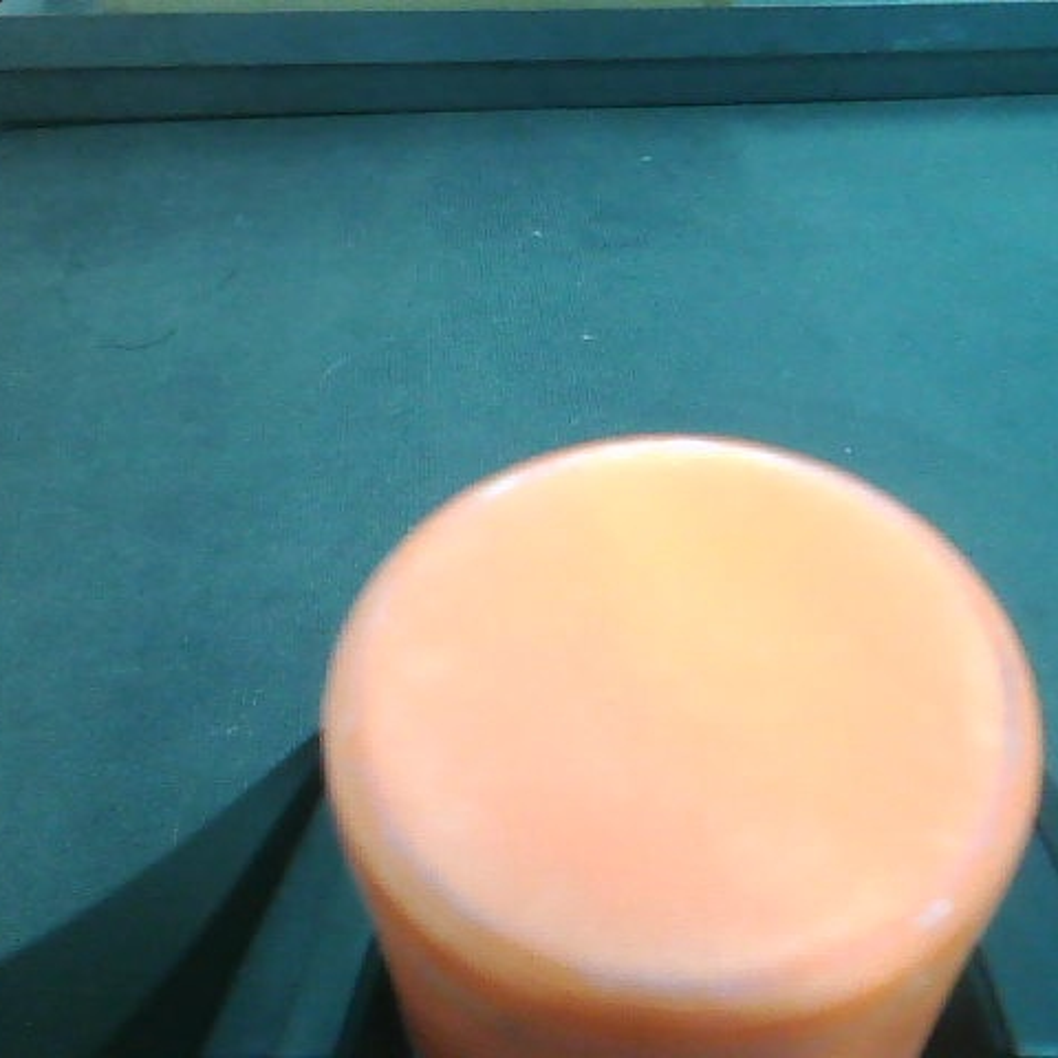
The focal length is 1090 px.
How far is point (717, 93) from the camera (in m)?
0.847
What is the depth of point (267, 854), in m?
0.090
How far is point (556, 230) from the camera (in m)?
0.729
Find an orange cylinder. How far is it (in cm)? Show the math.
Location: (684, 715)
Endpoints: (325, 747), (1041, 747)
Size in pixels = 1041 - 325 = 716 px
Actual size ≈ 5.0 cm
Distance from the camera = focal length · actual size / size in pixels = 1090 · 5.0 / 716 = 7.6 cm
